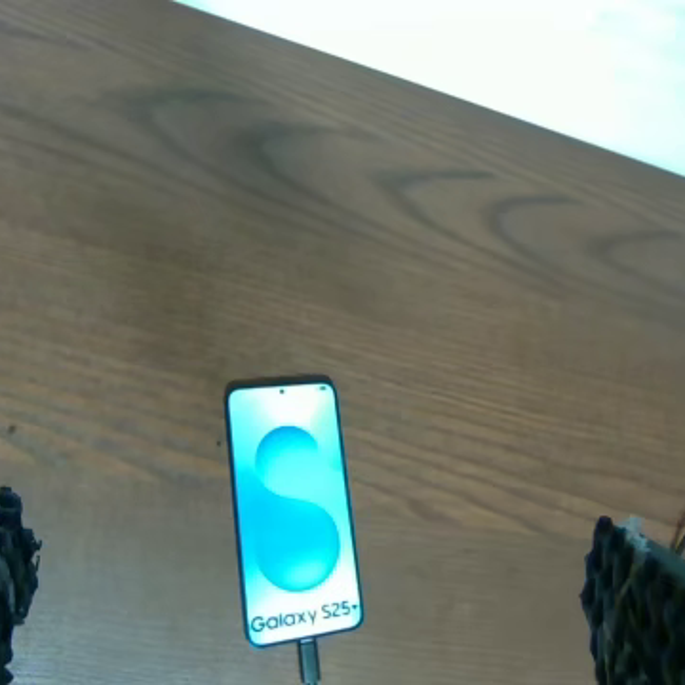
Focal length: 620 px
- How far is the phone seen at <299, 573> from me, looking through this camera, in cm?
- 38.3 centimeters
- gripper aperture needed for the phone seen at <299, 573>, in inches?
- 3.0 inches
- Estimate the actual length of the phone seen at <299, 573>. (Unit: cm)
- 16.0 centimeters
